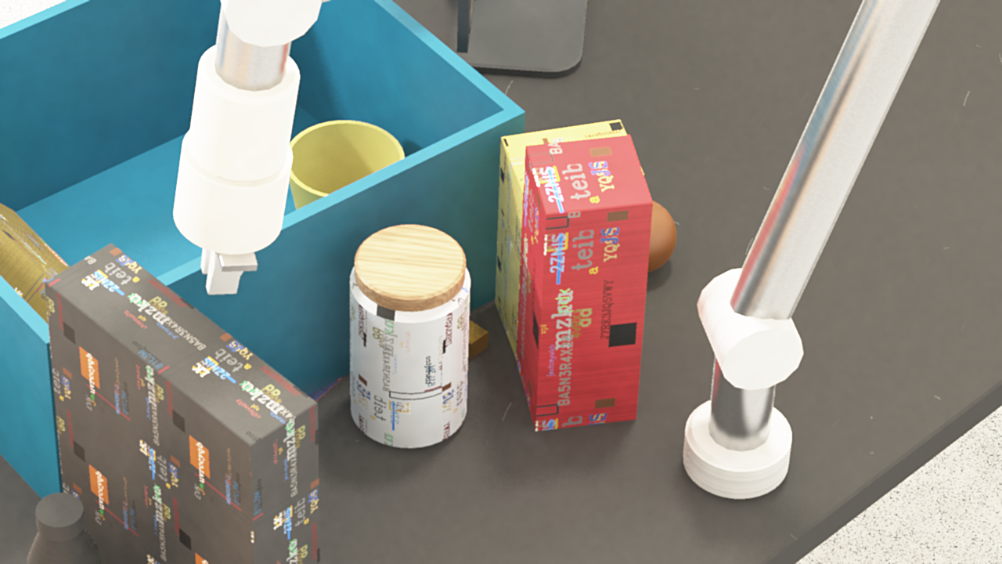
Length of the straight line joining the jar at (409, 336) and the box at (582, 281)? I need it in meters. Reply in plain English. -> distance from the jar at (409, 336) to the box at (582, 281) is roughly 0.12 meters
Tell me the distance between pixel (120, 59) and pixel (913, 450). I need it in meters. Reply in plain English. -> As the crow flies, pixel (120, 59) to pixel (913, 450) is 0.66 meters.
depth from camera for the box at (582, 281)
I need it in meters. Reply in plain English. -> The z-distance from the camera to the box at (582, 281) is 2.28 meters.
